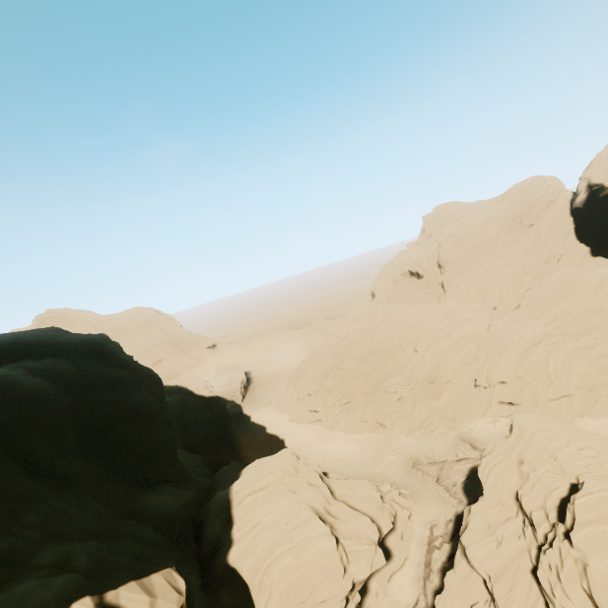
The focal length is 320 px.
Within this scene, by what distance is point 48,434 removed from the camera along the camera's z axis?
2258 centimetres

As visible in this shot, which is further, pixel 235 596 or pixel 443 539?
pixel 443 539

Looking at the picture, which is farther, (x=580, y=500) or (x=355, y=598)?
(x=355, y=598)

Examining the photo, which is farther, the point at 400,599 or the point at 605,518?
the point at 400,599

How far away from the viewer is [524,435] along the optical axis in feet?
73.9

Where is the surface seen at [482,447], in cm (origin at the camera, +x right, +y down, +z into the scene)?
(2087, 1685, 3714)

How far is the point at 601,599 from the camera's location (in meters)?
13.6

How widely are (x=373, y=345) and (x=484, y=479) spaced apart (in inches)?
1101

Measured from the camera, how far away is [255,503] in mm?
24346

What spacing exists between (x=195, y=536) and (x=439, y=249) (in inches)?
2246

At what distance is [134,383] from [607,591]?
3605 cm

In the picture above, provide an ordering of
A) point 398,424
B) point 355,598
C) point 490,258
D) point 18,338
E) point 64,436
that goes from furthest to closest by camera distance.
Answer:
point 490,258 > point 398,424 > point 18,338 > point 64,436 > point 355,598

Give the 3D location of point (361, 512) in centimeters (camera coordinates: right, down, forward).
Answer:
(442, 1613, 2452)

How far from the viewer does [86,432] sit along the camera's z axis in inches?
1055

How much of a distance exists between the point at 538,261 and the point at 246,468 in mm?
52492

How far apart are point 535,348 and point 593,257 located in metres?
24.0

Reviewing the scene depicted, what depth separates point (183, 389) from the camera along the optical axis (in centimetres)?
5078

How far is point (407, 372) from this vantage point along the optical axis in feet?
152

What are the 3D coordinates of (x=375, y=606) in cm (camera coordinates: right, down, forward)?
(546, 2295, 2417)

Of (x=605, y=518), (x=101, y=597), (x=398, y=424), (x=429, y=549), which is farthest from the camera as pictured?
(x=398, y=424)

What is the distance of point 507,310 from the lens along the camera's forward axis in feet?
160

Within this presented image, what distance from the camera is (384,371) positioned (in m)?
48.2

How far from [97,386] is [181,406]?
19.4 m
